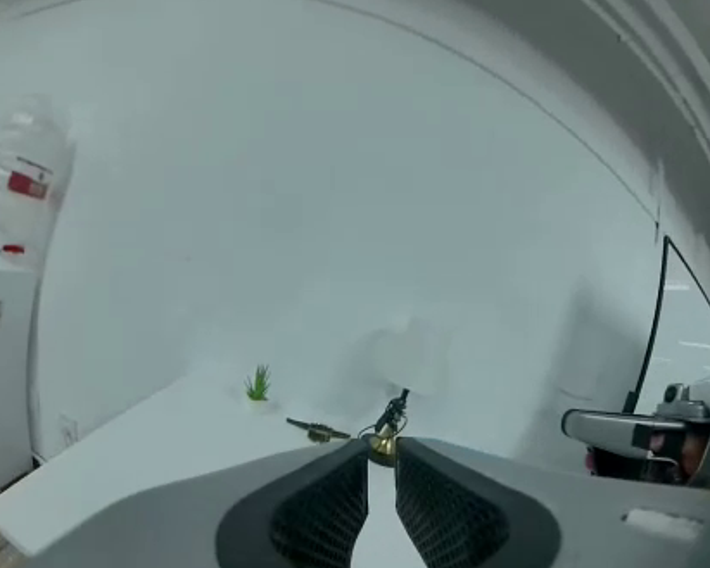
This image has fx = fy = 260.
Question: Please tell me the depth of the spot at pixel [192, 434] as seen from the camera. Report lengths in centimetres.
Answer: 44.9 cm

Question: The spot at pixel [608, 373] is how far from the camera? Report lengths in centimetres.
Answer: 88.8 cm

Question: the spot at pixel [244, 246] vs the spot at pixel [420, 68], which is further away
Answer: the spot at pixel [420, 68]

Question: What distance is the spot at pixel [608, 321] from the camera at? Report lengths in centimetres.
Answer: 90.7 cm

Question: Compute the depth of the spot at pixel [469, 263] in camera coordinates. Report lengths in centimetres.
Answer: 83.3 cm

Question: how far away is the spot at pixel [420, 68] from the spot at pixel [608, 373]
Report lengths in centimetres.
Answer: 164.3 cm

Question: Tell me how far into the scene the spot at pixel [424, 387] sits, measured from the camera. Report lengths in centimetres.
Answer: 60.8 cm

